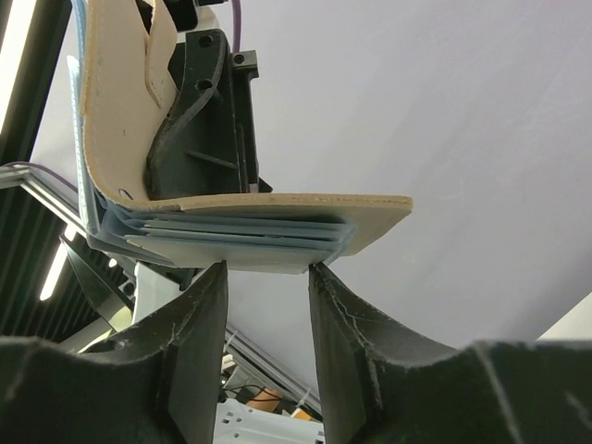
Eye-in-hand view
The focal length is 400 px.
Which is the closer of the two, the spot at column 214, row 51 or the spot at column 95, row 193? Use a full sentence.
Of the spot at column 214, row 51 and the spot at column 95, row 193, the lower depth value goes to the spot at column 95, row 193.
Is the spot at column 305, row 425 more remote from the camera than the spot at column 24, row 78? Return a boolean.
false
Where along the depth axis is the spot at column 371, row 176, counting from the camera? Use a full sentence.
From the lens, the spot at column 371, row 176 is about 621 mm away.
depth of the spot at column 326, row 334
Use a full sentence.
The photo places the spot at column 326, row 334 at a depth of 100 mm.
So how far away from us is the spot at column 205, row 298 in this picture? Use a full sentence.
The depth of the spot at column 205, row 298 is 103 mm.
